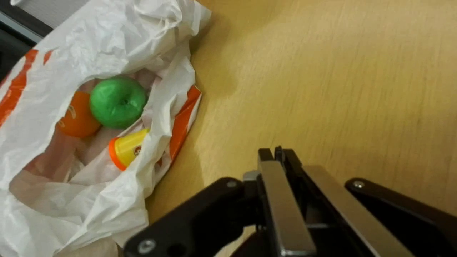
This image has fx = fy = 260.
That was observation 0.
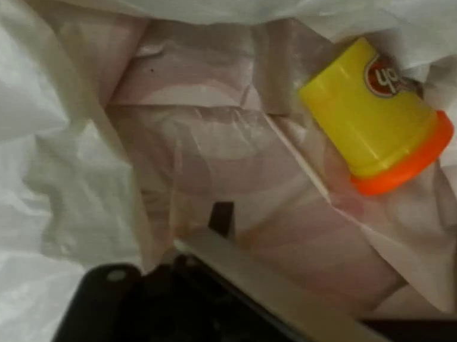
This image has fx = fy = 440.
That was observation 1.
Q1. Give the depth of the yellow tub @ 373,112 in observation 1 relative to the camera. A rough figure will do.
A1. Approximately 178 millimeters.

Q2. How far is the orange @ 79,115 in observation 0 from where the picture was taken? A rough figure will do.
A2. I'd say 418 millimeters.

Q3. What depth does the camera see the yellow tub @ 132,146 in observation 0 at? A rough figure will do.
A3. It's roughly 349 millimeters from the lens.

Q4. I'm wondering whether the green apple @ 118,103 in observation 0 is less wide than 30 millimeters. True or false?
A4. False.

